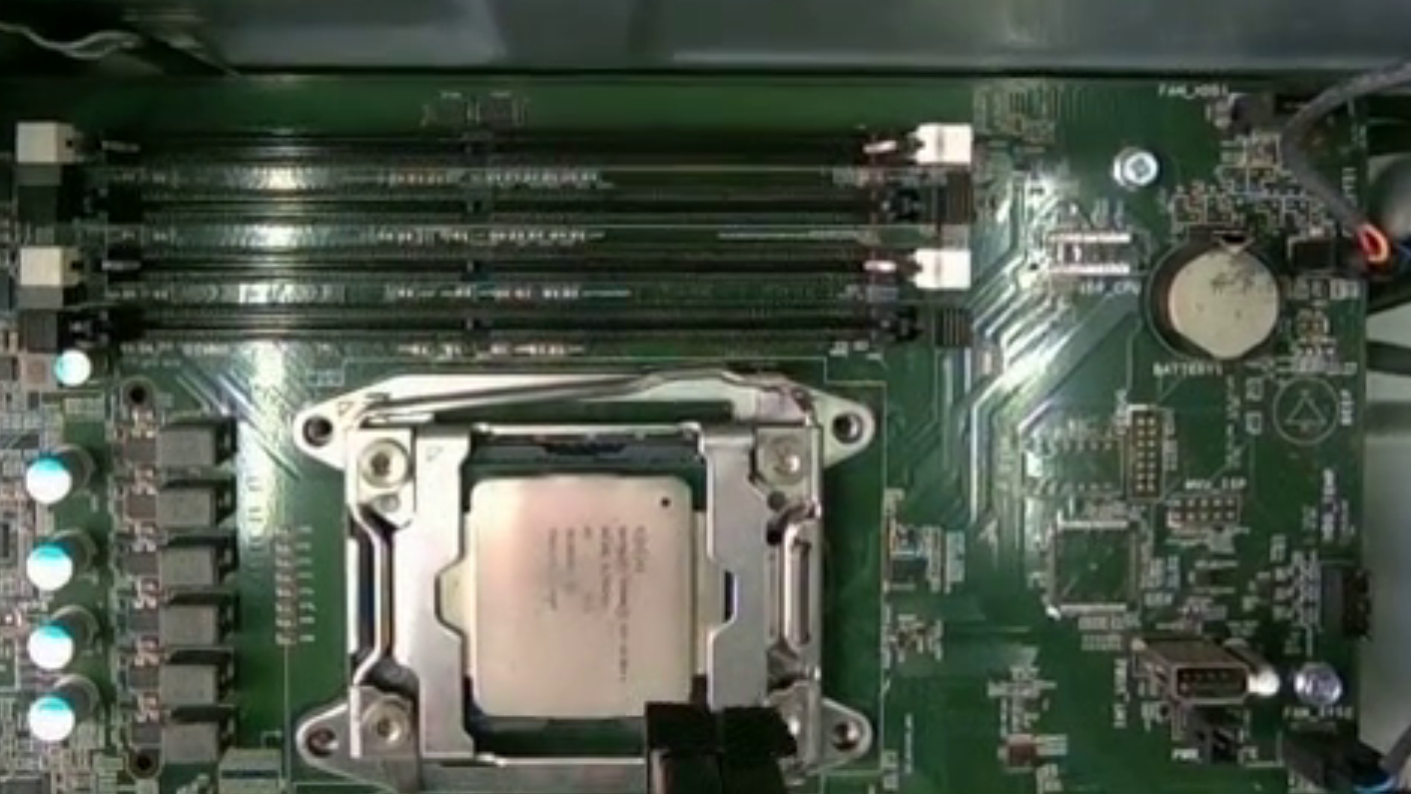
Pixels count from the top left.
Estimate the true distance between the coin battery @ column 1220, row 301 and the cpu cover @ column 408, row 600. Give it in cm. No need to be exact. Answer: Approx. 15 centimeters.
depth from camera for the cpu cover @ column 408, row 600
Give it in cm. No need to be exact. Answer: Approx. 21 centimeters.
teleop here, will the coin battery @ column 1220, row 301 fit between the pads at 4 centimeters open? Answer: Yep.
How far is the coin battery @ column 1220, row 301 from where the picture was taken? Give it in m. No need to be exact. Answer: Approx. 0.21 meters.
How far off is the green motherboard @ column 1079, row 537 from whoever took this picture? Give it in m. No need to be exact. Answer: Approx. 0.21 meters.
